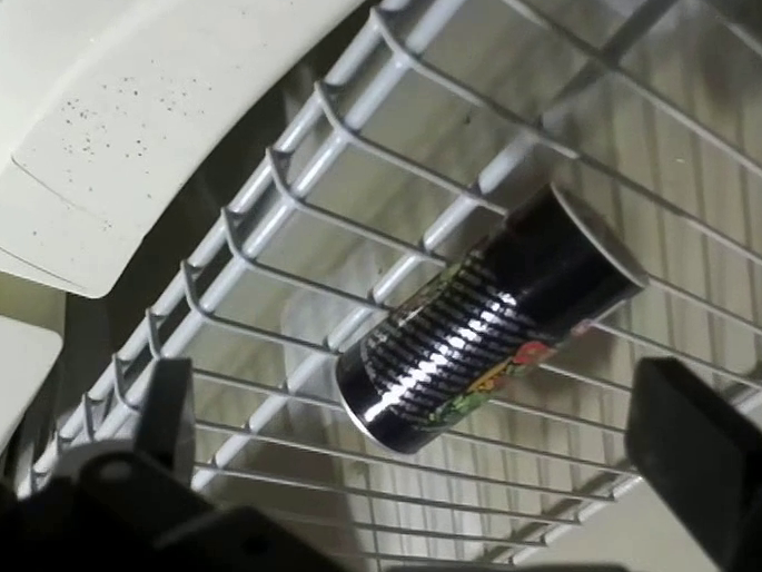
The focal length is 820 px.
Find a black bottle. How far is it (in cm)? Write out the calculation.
Position in the image: (482, 327)
Endpoints: (361, 430), (605, 226)
Span in the image = √((605 - 361)² + (430 - 226)²) = 318 px
Real span ≈ 9.4 cm
Depth = focal length · real span / span in the image = 820 · 9.4 / 318 = 24.2 cm
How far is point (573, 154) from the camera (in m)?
0.237
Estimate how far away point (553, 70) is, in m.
0.219
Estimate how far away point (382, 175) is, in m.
0.231
